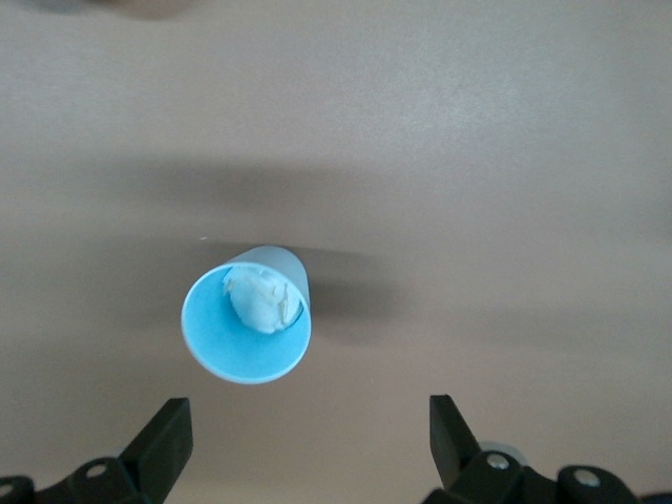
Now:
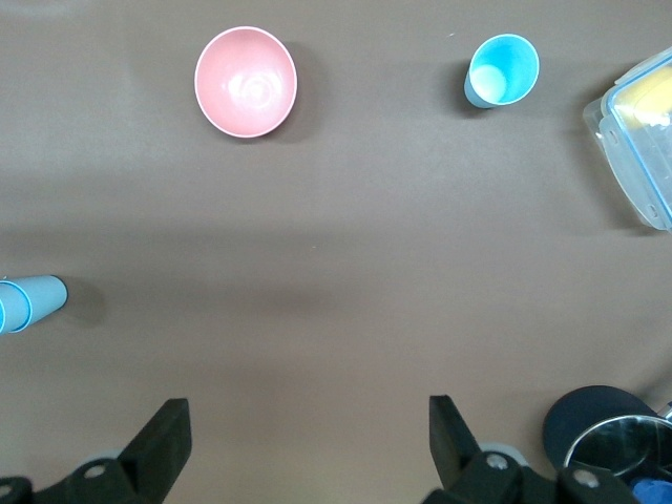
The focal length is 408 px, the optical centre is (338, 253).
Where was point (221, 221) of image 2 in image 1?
[6, 176]
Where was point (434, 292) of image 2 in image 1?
[418, 334]
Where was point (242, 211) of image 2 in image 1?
[49, 160]
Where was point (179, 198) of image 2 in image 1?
out of view
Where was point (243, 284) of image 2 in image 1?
[61, 300]
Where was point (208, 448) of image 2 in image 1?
out of view
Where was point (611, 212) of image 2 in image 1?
out of view
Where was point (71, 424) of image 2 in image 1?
out of view
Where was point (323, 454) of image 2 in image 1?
out of view
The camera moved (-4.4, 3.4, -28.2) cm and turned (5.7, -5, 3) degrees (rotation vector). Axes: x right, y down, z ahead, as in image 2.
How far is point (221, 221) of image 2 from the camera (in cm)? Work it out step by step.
In image 1: (6, 176)
Lens distortion: small
Corrected for the turn = (6, 176) rotated by (-5.7, 5, -3) degrees = (62, 236)
Parallax in x = 62 - 221 = -159 px
Pixels from centre = 62 - 338 = -276 px
Depth = (focal length * move right - pixels from centre * move ahead) / parallax = (408 * (-4.4) - (-276) * (-28.2)) / (-159) = (-1795.2 - 7783.2) / (-159) = -9578.4 / (-159) = 60.2 cm
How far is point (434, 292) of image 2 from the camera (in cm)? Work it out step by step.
In image 1: (418, 334)
Lens distortion: small
Corrected for the turn = (418, 334) rotated by (-5.7, 5, -3) degrees = (464, 374)
Parallax in y = 374 - 292 = 82 px
Pixels from centre = 374 - 253 = 121 px
Depth = (focal length * move down - pixels from centre * move ahead) / parallax = (408 * 3.4 - 121 * (-28.2)) / 82 = (1387.2 - (-3412.2)) / 82 = 4799.4 / 82 = 58.5 cm
